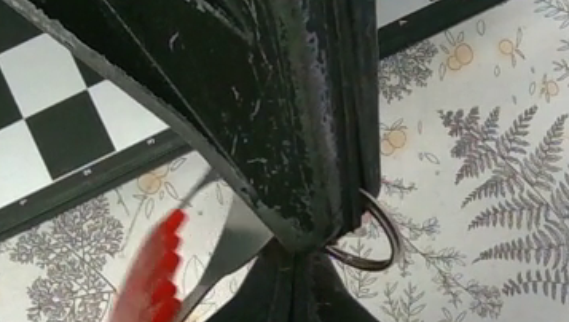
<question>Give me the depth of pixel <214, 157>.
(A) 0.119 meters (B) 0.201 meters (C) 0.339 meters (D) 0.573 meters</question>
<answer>(A)</answer>
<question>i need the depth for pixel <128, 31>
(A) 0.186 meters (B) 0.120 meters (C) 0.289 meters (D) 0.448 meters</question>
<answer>(B)</answer>
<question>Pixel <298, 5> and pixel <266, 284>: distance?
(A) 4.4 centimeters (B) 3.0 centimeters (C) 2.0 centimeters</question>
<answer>(A)</answer>
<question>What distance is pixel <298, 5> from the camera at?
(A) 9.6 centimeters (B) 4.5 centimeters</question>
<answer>(A)</answer>
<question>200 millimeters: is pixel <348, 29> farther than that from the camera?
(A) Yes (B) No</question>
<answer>(B)</answer>
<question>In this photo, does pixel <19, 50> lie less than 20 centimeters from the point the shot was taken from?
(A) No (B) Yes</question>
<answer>(A)</answer>
